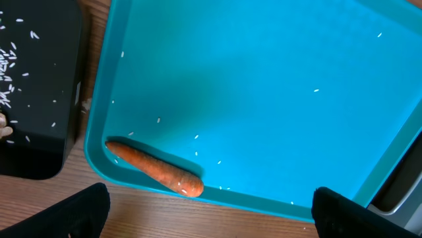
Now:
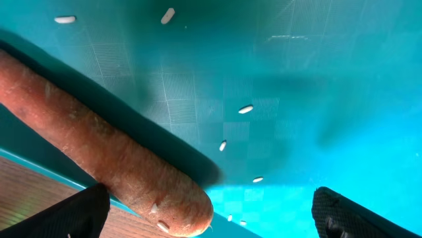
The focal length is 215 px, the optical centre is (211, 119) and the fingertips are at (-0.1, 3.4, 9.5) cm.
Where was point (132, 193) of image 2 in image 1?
[170, 179]
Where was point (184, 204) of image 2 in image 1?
[189, 181]
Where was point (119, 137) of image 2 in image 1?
[159, 161]
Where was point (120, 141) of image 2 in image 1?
[160, 162]
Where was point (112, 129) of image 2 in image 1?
[157, 159]
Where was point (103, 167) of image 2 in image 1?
[158, 172]
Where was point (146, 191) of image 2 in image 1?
[174, 178]
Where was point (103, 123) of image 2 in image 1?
[153, 158]
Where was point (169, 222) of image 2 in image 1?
[186, 188]
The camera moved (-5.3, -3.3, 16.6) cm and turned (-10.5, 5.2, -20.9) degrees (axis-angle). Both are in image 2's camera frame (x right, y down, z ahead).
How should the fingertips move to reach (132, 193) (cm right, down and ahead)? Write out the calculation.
Match in image 1: (170, 179)
Lens distortion: small
With the camera's turn undone = (170, 179) rotated by (10.5, -5.2, 20.9) degrees = (139, 118)
Parallax in y = 118 - 193 = -75 px
Pixels from centre = 118 - 119 = -1 px
Depth = (focal length · move down - pixels from centre · move ahead) / parallax = (215 · (-3.3) - (-1) · 16.6) / (-75) = (-709.5 - (-16.6)) / (-75) = -692.9 / (-75) = 9.2 cm
Right of the camera = (x - centre x) · depth / focal length = (132 - 211) · 9.2 / 215 = -3.4 cm
Down from the camera = (y - centre y) · depth / focal length = (193 - 119) · 9.2 / 215 = 3.2 cm
From the fingertips = (right, down, depth) - fingertips = (-3.4, 3.2, 9.2) - (-0.1, 3.4, 9.5) = (-3.3, -0.2, -0.3) cm
Between the fingers? maybe
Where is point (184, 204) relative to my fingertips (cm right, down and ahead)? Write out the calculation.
Match in image 1: (189, 181)
Lens distortion: small
With the camera's turn undone = (189, 181) rotated by (10.5, -5.2, 20.9) degrees = (157, 126)
Parallax in y = 126 - 204 = -78 px
Pixels from centre = 126 - 119 = 7 px
Depth = (focal length · move down - pixels from centre · move ahead) / parallax = (215 · (-3.3) - 7 · 16.6) / (-78) = (-709.5 - 116.2) / (-78) = -825.7 / (-78) = 10.6 cm
Right of the camera = (x - centre x) · depth / focal length = (184 - 211) · 10.6 / 215 = -1.3 cm
Down from the camera = (y - centre y) · depth / focal length = (204 - 119) · 10.6 / 215 = 4.2 cm
From the fingertips = (right, down, depth) - fingertips = (-1.3, 4.2, 10.6) - (-0.1, 3.4, 9.5) = (-1.2, 0.8, 1.1) cm
Between the fingers? maybe
